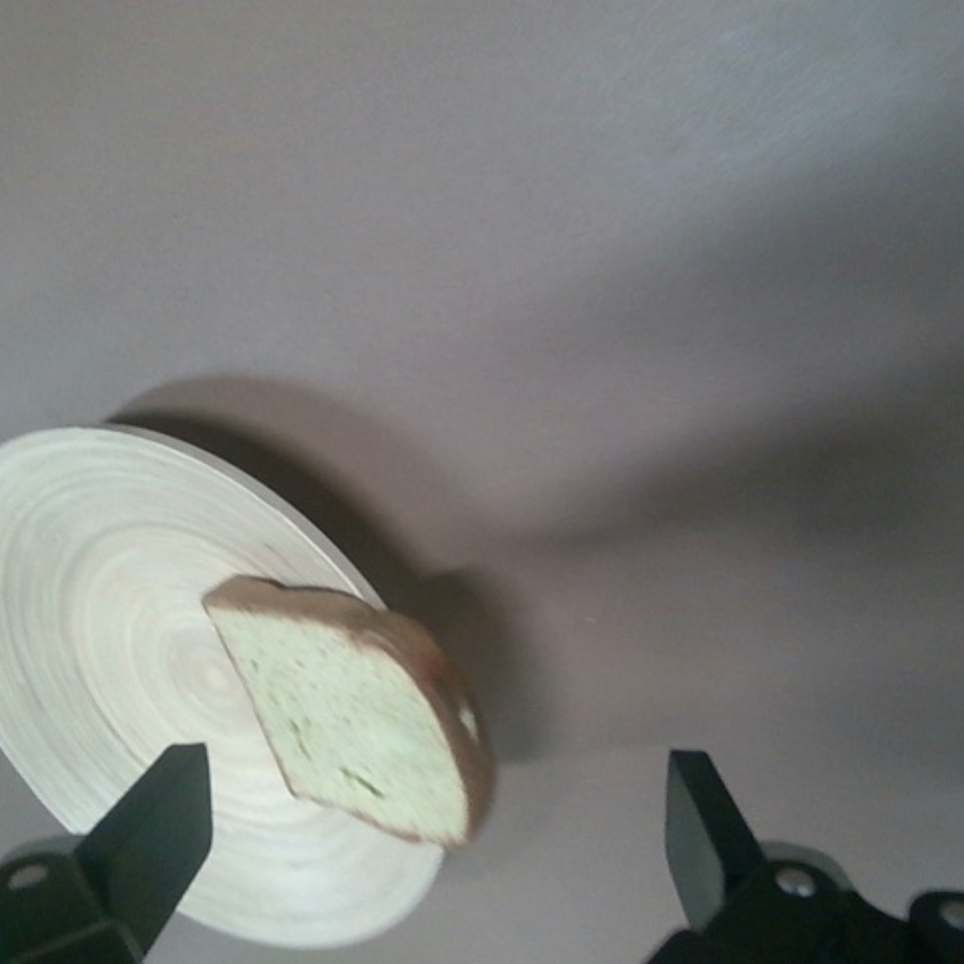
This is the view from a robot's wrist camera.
Prompt: Tell me whether the plate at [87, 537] is left or right of the end effector.
[1] right
[2] left
Response: [2] left

Prompt: does the tool need to go right to center on the bread
[1] No
[2] Yes
Response: [1] No

Prompt: After a 0.22 meters push forward along its pointing axis, is the end effector still shy of the bread?
[1] Yes
[2] No
Response: [2] No

